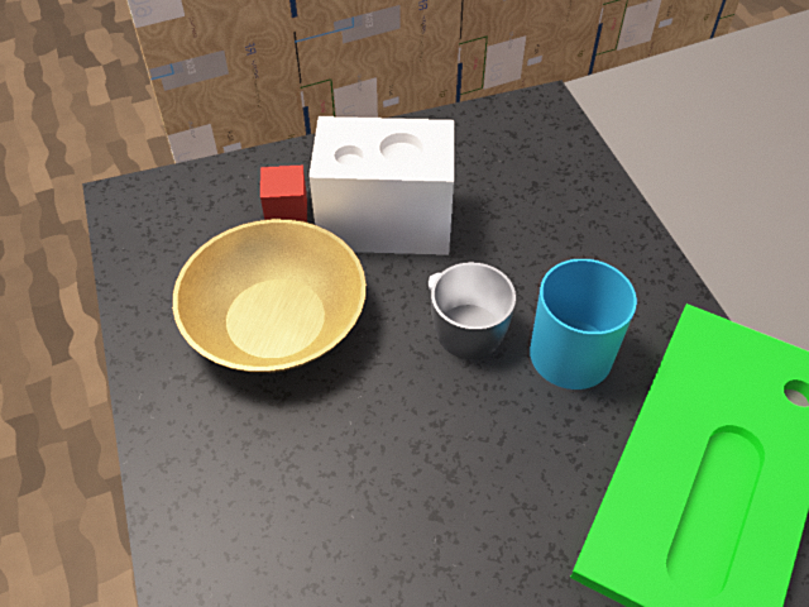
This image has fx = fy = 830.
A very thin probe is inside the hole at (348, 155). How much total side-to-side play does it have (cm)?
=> Approximately 2 cm.
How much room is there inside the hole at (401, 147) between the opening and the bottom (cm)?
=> Approximately 1 cm.
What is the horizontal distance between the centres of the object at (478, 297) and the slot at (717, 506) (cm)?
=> Approximately 20 cm.
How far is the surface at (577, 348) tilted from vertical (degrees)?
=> Approximately 1°.
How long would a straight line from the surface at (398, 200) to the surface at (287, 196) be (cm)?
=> Approximately 9 cm.
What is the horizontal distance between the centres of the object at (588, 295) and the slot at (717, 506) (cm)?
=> Approximately 14 cm.
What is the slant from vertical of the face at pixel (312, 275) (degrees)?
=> Approximately 53°.
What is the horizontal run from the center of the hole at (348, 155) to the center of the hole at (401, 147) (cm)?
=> Approximately 4 cm.
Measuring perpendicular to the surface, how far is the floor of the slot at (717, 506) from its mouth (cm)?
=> Approximately 1 cm.
